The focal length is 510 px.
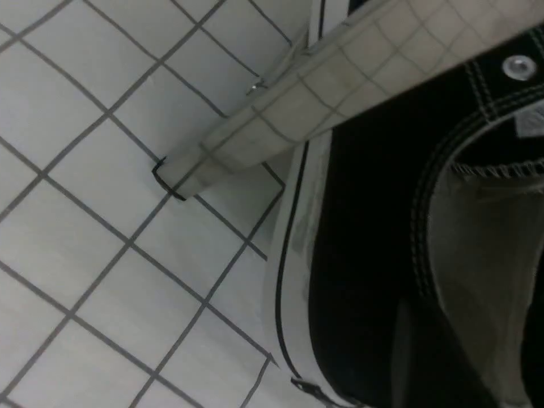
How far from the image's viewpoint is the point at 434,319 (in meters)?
0.101

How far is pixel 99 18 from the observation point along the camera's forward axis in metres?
0.258

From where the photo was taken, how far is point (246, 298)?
10.87 inches

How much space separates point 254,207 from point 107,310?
95 mm

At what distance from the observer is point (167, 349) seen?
0.818 feet

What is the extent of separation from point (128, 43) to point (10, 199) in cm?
9.6

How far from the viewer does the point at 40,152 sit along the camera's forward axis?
235 millimetres

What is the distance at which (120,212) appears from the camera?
0.249m

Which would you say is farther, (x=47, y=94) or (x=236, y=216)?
(x=236, y=216)

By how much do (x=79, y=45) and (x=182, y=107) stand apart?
0.056 meters

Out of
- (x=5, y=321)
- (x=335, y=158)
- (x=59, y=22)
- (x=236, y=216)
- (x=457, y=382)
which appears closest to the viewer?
(x=457, y=382)

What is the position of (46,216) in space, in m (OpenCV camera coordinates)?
(-0.100, 0.005, 0.232)

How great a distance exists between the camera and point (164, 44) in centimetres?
27.3

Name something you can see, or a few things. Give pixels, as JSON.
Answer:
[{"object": "shelf leg", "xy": [283, 107]}]

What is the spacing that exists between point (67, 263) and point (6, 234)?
0.027 meters

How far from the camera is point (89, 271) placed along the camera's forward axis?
23.7 cm

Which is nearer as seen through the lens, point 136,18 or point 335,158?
point 335,158

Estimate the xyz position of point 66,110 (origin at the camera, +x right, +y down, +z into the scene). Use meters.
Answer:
(-0.095, -0.043, 0.242)
